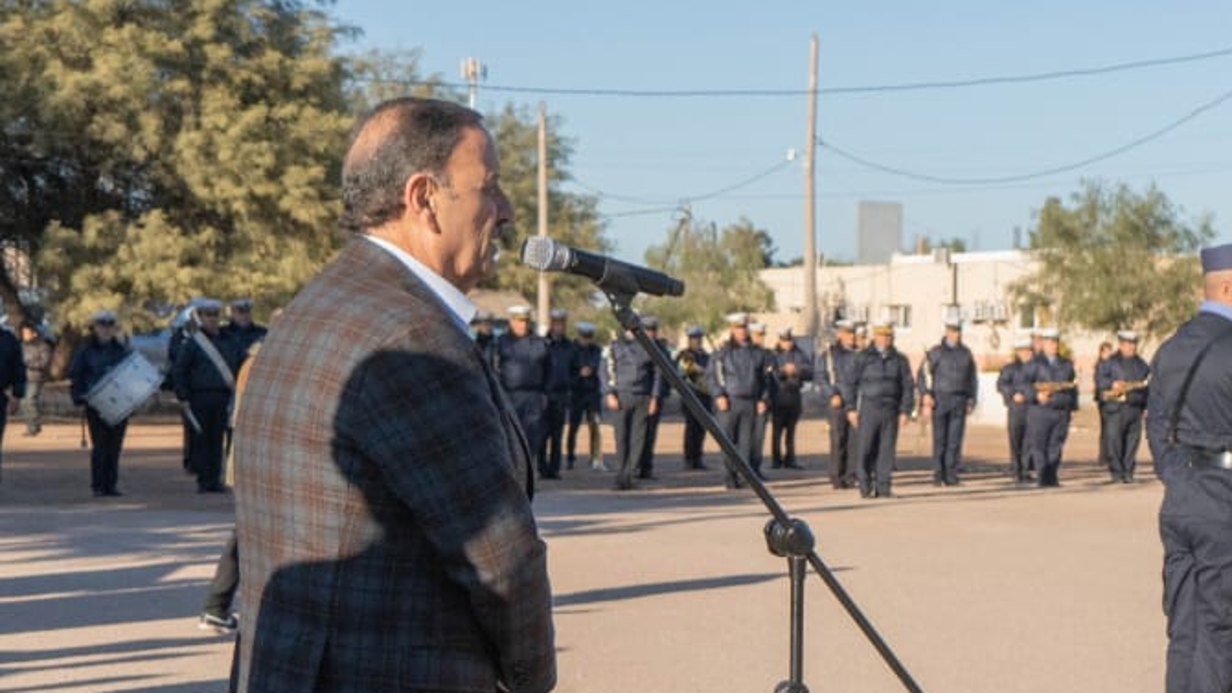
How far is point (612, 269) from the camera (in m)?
3.725
